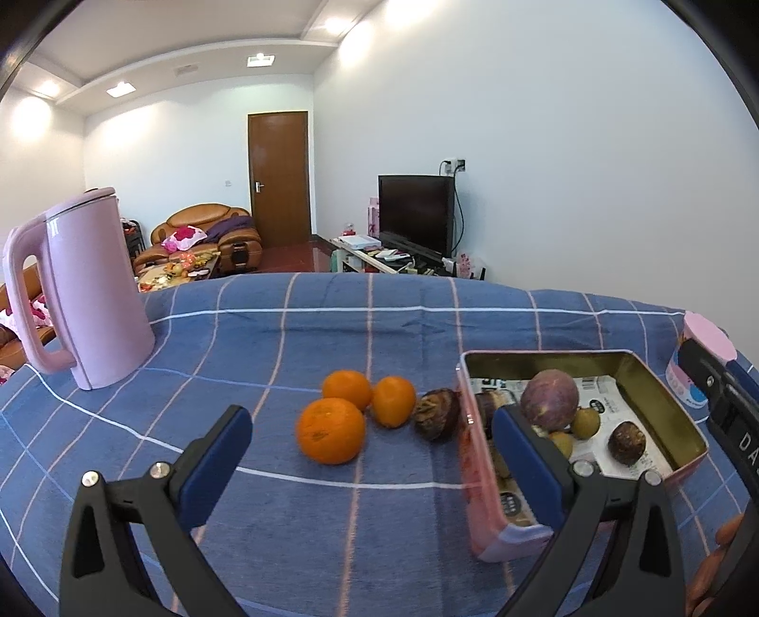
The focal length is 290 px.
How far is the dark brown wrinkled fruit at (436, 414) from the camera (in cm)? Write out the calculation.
Physical size ≈ 4.0 cm
Edge pixels: (429, 441), (444, 387)
Size in the image = √((444 - 429)² + (441 - 387)²) = 56 px
Depth = focal length · physical size / size in the image = 290 · 4.0 / 56 = 20.7 cm
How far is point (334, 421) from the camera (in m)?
0.175
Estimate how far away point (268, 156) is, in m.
3.412
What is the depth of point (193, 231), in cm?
275.2
